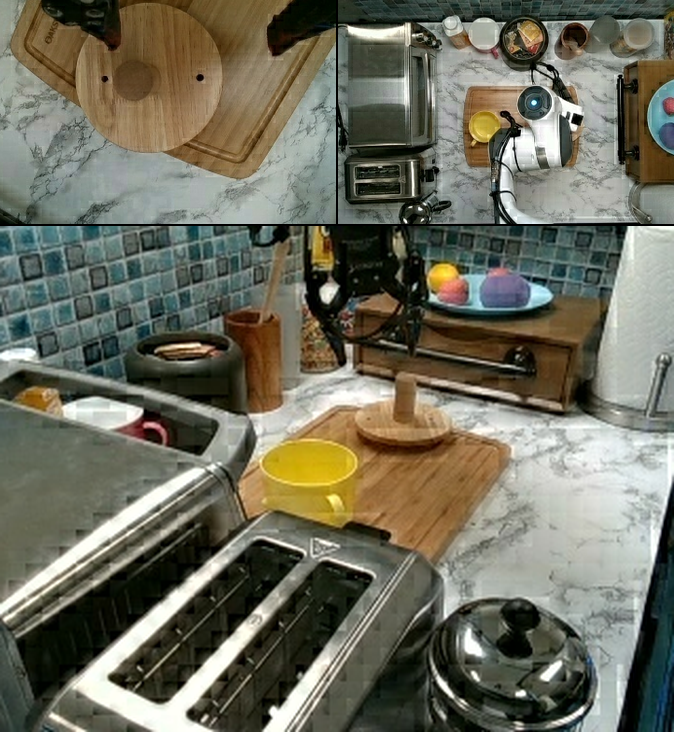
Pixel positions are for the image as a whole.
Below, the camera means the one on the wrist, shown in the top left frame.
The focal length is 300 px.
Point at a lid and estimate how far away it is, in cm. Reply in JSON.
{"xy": [149, 78], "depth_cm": 22.0}
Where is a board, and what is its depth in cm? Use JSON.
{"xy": [265, 97], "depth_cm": 29.4}
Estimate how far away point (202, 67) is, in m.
0.277
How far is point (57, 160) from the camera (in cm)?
35.7
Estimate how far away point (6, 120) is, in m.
0.365
